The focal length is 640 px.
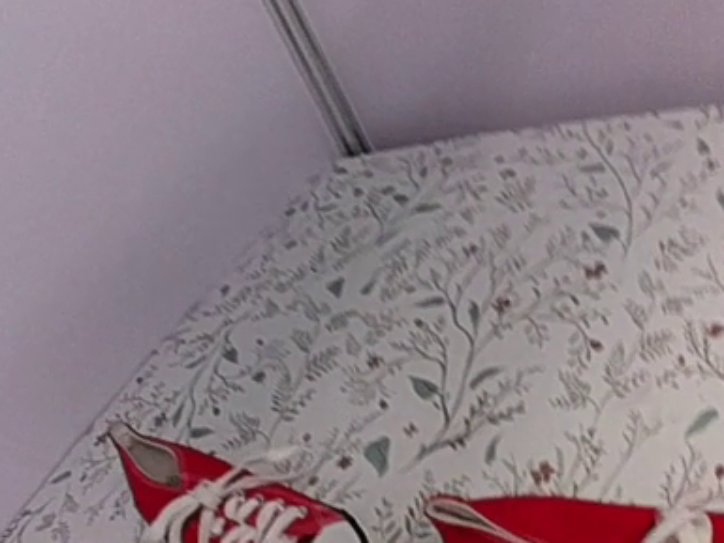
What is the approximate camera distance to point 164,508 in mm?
345

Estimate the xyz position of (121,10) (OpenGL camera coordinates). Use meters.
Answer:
(-0.271, 0.290, -0.644)

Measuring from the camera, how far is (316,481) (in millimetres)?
411

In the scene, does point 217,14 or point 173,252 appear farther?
point 217,14

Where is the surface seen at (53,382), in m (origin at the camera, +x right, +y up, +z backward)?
(-0.307, -0.108, -0.582)

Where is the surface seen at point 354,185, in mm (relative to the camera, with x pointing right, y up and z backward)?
(-10, 106, -785)

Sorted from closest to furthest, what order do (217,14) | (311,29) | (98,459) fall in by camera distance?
(98,459) < (217,14) < (311,29)

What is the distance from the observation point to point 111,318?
638mm

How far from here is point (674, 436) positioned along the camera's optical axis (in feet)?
1.028

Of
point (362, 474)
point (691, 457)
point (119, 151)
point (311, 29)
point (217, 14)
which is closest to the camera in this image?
point (691, 457)

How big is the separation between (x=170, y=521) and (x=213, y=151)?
0.500 m

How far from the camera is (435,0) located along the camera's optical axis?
71.4cm

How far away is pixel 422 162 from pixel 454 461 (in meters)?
0.447

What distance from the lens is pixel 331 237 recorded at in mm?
694

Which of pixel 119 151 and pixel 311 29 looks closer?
pixel 119 151

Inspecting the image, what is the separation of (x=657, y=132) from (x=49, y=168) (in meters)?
0.602

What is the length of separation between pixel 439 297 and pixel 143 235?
34.3 centimetres

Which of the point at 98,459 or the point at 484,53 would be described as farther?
the point at 484,53

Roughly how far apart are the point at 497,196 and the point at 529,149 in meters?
0.089

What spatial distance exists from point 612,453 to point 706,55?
47.3cm

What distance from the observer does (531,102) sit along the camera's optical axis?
73.8 cm

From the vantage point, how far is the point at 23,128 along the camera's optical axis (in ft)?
1.842

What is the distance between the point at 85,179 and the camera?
2.023 ft
